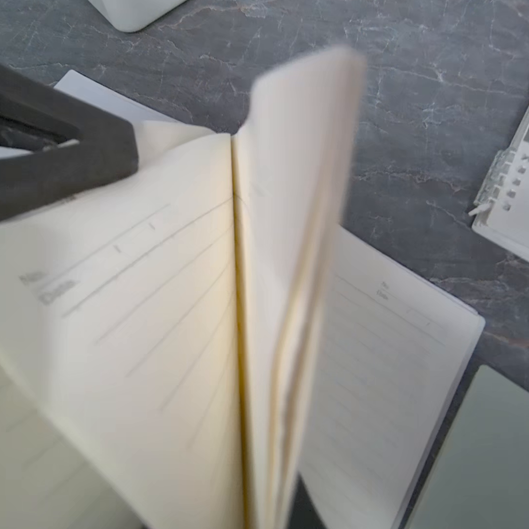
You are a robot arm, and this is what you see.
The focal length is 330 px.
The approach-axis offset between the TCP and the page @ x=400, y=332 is 9 centimetres.
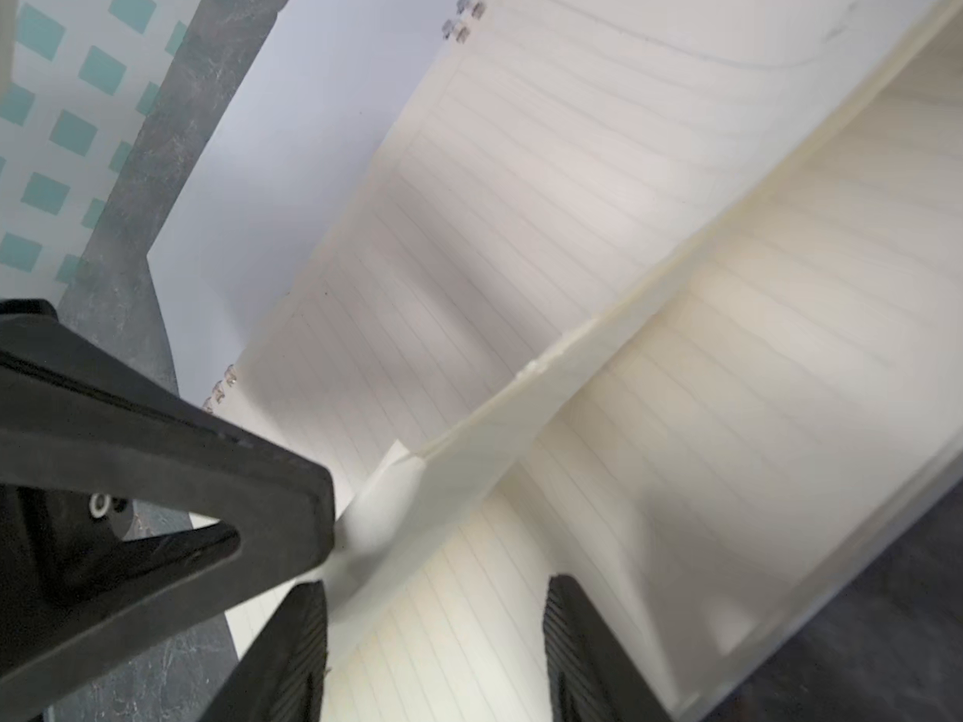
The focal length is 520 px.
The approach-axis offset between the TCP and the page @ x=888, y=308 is 3 centimetres.
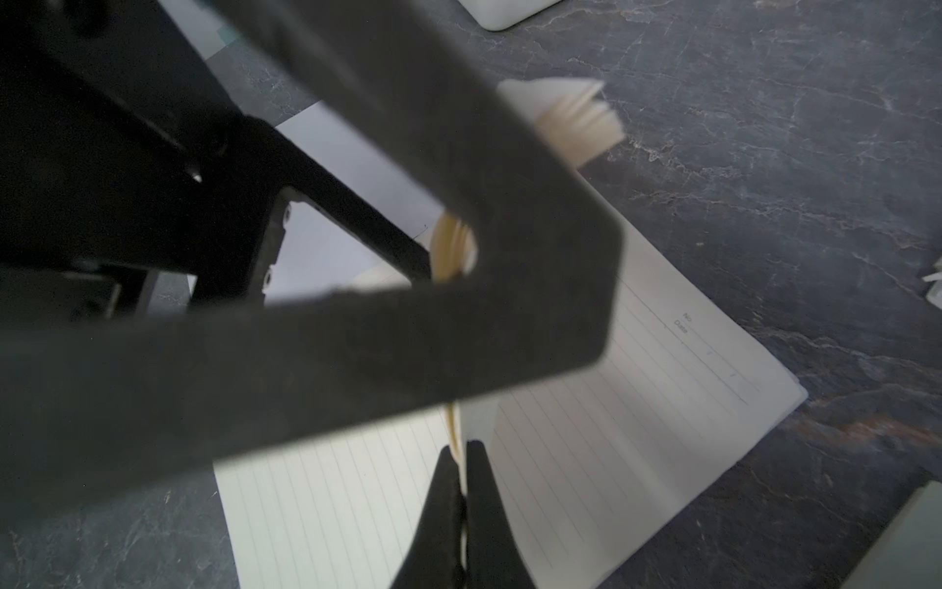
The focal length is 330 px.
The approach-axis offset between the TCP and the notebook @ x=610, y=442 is 5 centimetres.
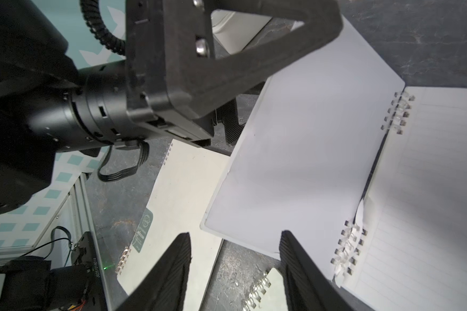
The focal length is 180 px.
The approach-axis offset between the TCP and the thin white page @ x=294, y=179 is 7 centimetres.
